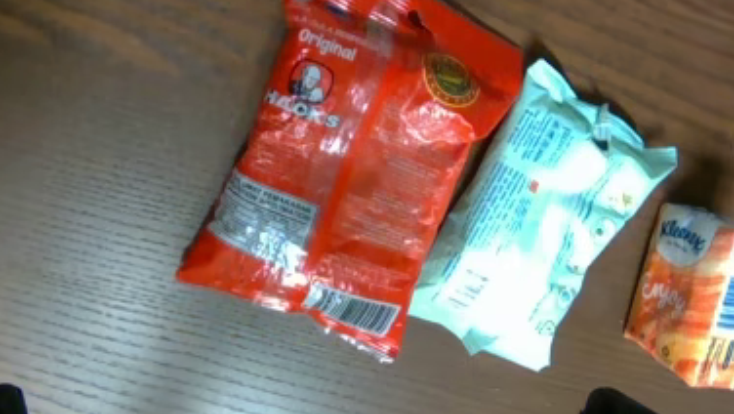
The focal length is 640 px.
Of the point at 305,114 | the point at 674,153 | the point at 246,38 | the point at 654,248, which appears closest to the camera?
the point at 305,114

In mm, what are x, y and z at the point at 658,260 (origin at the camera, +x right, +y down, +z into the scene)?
(141, 26, 327)

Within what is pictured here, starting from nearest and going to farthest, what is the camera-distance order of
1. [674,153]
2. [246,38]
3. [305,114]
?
[305,114]
[246,38]
[674,153]

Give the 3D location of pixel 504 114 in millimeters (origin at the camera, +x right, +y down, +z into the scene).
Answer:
(59, -41, 286)

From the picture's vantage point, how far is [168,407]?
12.39 inches

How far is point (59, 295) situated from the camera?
0.291 m

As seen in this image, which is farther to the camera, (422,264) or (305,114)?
(422,264)

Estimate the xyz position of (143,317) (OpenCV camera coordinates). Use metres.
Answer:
(-0.110, 0.054, 0.301)

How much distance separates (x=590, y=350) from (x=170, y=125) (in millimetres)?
245

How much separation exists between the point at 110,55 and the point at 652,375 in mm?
324

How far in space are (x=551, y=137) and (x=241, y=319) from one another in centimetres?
16.9

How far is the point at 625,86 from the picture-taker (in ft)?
1.042

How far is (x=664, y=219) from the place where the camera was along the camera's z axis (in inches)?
12.96

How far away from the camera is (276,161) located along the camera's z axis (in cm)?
26.3

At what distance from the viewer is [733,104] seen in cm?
33.0

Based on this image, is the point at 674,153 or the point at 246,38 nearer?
the point at 246,38

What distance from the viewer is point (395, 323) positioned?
295 millimetres

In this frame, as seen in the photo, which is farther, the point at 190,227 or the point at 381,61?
the point at 190,227

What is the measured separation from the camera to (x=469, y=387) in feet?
1.124

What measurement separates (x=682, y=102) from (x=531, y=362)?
146 mm

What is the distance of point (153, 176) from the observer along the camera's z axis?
0.938 ft

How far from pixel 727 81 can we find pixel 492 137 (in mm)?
126

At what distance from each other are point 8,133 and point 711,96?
334mm
